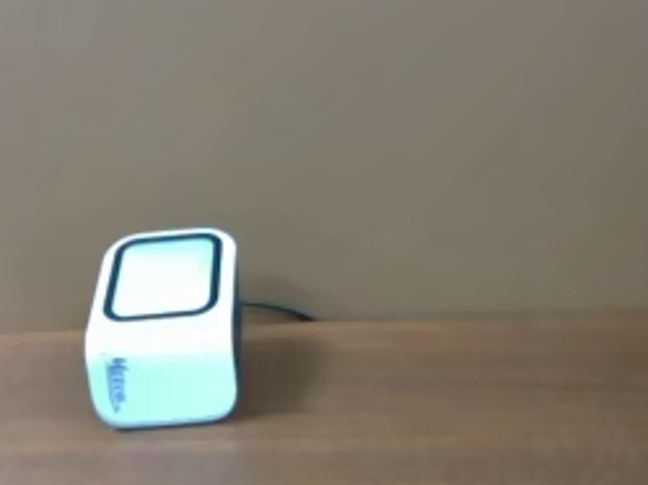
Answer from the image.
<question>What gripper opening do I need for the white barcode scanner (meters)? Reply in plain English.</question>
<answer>The true width of the white barcode scanner is 0.094 m.</answer>
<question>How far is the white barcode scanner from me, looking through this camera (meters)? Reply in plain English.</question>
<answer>The white barcode scanner lies at roughly 0.507 m from the camera.</answer>
